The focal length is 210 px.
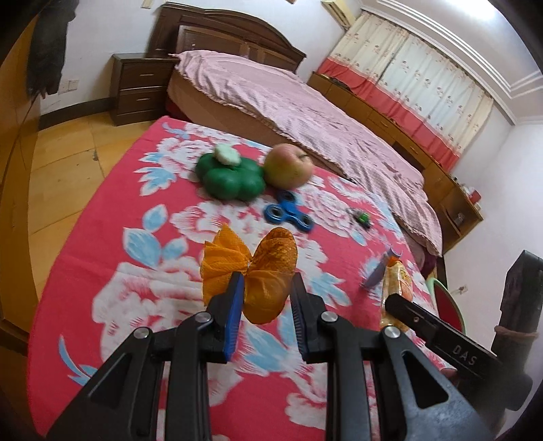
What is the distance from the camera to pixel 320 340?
0.222ft

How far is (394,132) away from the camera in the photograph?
2.366 meters

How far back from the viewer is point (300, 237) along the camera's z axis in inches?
10.35

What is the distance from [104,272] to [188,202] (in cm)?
12.2

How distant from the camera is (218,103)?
37.31 inches

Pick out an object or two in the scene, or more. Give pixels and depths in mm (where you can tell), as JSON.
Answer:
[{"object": "green clover-shaped toy", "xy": [234, 176], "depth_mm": 242}, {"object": "blue fidget spinner", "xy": [288, 217], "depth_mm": 269}, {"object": "red flowered tablecloth", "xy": [112, 244], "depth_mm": 150}, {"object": "bed", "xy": [305, 112]}, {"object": "apple", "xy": [288, 166], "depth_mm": 270}, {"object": "packet", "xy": [399, 282], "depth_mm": 172}]

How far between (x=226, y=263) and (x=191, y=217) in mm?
109

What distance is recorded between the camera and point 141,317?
5.01 inches

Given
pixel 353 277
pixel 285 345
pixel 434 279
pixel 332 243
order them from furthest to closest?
pixel 434 279 > pixel 332 243 > pixel 353 277 > pixel 285 345

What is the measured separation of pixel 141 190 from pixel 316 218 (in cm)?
23.9

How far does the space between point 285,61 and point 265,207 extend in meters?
2.695

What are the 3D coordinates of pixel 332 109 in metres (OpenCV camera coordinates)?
(0.608, -1.112, 1.726)

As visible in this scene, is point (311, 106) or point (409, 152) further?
point (409, 152)

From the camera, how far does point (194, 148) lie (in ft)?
0.973

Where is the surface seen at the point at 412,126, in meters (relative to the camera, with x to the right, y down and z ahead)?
(2.168, -1.487, 2.340)

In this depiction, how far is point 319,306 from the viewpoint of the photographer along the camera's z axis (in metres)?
0.084

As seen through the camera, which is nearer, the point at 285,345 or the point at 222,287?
the point at 222,287

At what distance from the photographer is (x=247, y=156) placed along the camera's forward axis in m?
0.344
